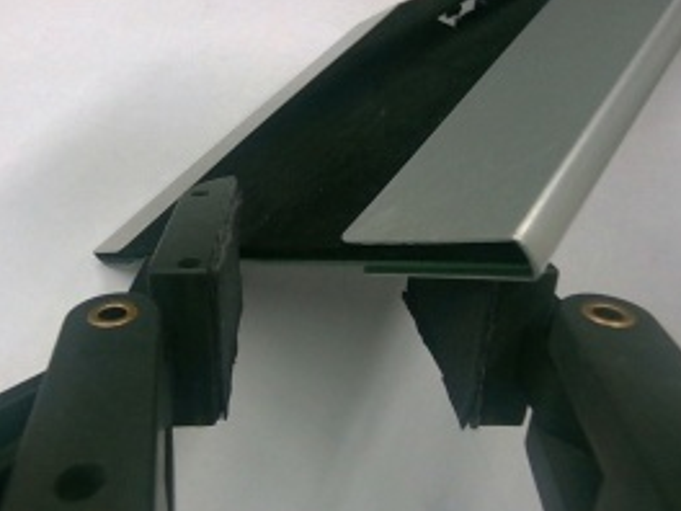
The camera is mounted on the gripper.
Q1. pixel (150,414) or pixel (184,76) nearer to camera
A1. pixel (150,414)

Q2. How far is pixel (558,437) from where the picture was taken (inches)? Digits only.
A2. 3.1

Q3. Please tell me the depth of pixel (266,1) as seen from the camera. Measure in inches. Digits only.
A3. 11.6

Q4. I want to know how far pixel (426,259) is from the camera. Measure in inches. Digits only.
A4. 3.2

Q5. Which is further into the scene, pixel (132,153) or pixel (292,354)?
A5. pixel (132,153)

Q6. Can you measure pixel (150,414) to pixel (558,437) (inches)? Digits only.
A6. 2.1

